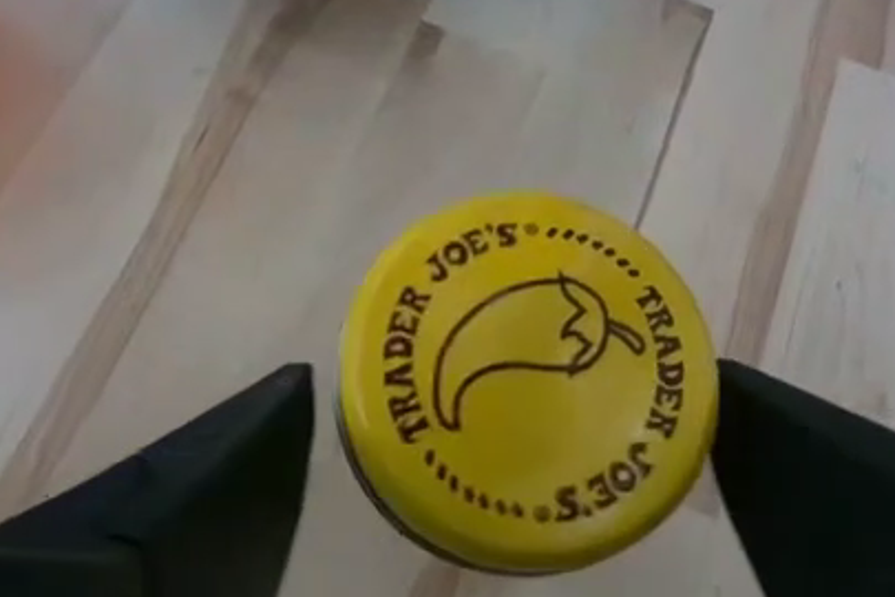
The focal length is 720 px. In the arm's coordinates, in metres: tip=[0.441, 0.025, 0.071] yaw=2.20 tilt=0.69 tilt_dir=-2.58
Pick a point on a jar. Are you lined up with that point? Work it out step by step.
Jar: at (527, 381)
Going straight down, the gripper lands at: (510, 390)
Gap right in the image ≈ -0.001 m
Gap up in the image ≈ -0.003 m
Image right, in the arm's axes = (cos(yaw), sin(yaw)) = (cos(2.20), sin(2.20)) = (-0.589, 0.808)
Image up, in the arm's axes = (-sin(yaw), cos(yaw)) = (-0.808, -0.589)
Move = gap right × image right + gap up × image up = -0.001 × (-0.589, 0.808) + (-0.003) × (-0.808, -0.589) = (0.003, 0.001) m
Goal = tip + move = (0.441, 0.025) + (0.003, 0.001) = (0.444, 0.026) m
Length of the move = √(0.003² + 0.001²) = 0.003 m
Lined up (within 0.02 m)? 0.003 < 0.02, so yes
